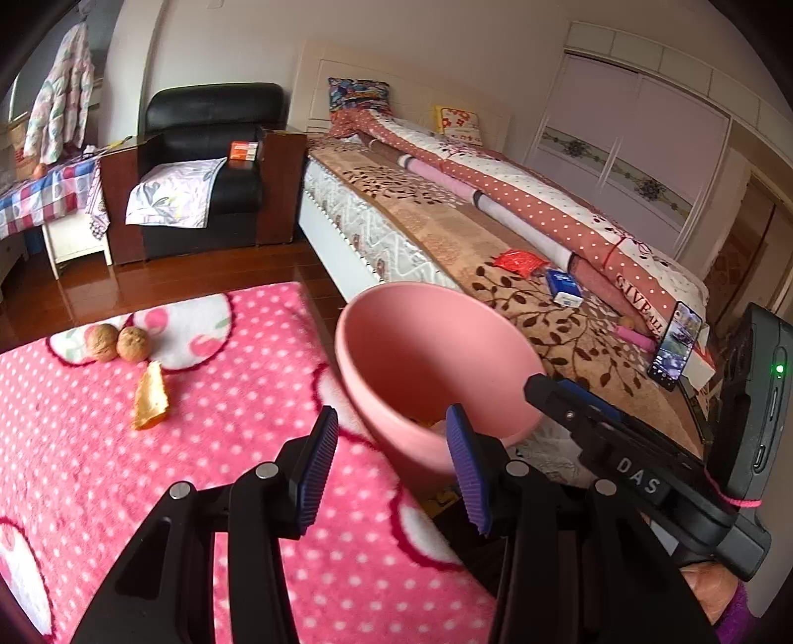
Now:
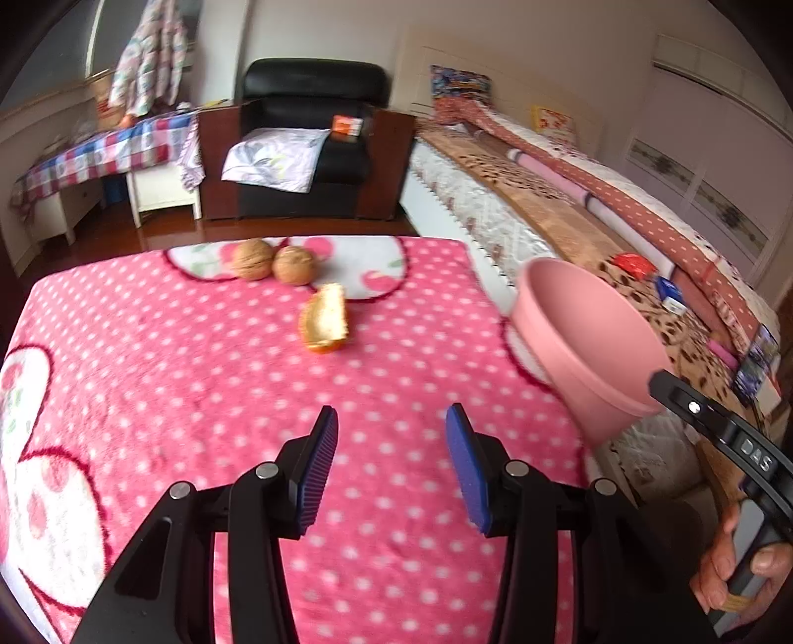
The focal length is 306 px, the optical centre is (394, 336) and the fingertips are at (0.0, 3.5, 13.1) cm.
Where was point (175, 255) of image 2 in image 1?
[54, 343]
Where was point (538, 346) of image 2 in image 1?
[355, 390]
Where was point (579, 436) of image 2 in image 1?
[395, 484]
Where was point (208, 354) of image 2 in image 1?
[79, 434]
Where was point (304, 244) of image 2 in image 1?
[143, 320]
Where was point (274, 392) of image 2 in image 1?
[121, 463]
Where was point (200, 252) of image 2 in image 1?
[70, 338]
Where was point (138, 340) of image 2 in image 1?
[36, 425]
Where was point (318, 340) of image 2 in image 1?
[148, 415]
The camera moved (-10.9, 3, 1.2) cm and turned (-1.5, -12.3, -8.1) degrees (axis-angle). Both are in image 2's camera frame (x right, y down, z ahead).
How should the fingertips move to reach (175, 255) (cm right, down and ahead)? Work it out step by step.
In image 1: (54, 343)
Lens distortion: large, but it has little effect on this depth
With the camera's turn undone = (54, 343) rotated by (1.5, 12.3, 8.1) degrees = (176, 299)
Disparity in y = 299 − 255 = 44 px
Pixels from centre = 299 − 336 = -37 px
Depth = (focal length × move down − pixels from centre × move ahead) ÷ disparity = (306 × 3 − (-37) × 1.2) ÷ 44 = (918 − (-44.4)) ÷ 44 = 962.4 ÷ 44 = 21.9 cm
Right of the camera ≈ -19.9 cm
Down from the camera ≈ -7.4 cm
From the fingertips = (right, down, depth) − fingertips = (-19.9, -7.4, 21.9) − (0.0, 3.5, 13.1) = (-19.9, -10.9, 8.8) cm
Between the fingers? no
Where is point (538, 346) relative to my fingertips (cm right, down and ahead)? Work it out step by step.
In image 1: (355, 390)
Lens distortion: too large to triangulate
Estimated depth ≈ 24.0 cm
Right of the camera ≈ 12.3 cm
Down from the camera ≈ 0.8 cm
From the fingertips = (right, down, depth) − fingertips = (12.3, 0.8, 24.0) − (0.0, 3.5, 13.1) = (12.3, -2.7, 10.9) cm
Between the fingers? no
